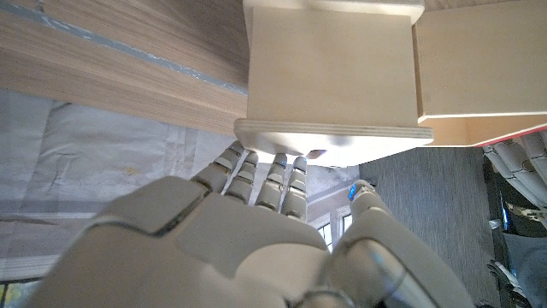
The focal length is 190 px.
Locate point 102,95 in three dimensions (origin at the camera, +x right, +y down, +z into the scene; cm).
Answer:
(-30.2, -10.5, 33.1)

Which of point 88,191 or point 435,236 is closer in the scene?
point 88,191

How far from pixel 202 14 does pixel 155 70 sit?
129 mm

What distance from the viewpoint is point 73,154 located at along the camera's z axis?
361 mm

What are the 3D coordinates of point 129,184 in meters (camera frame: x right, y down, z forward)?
(-0.312, 0.046, 0.403)

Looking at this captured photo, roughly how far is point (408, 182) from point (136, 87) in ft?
7.03

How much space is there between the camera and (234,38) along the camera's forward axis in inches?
7.75

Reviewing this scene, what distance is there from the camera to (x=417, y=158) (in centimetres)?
179.4

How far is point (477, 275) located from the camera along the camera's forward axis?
1.49 m

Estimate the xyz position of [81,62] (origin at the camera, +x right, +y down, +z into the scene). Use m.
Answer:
(-0.250, -0.117, 0.244)

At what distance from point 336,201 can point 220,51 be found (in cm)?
77.8

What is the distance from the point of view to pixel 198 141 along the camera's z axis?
0.51 metres

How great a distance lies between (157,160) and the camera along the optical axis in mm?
441

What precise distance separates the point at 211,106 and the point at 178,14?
0.20 m

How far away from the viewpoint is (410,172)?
1.82 m

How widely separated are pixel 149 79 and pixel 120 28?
0.303ft

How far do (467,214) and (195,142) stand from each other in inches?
82.84

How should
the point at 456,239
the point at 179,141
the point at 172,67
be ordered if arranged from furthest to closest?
1. the point at 456,239
2. the point at 179,141
3. the point at 172,67

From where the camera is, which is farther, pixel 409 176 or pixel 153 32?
pixel 409 176

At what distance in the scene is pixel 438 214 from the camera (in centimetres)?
166.4

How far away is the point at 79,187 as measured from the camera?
1.174ft

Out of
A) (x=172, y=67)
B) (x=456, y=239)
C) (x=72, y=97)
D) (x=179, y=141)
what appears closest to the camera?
(x=172, y=67)

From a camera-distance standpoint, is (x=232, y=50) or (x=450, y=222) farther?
(x=450, y=222)
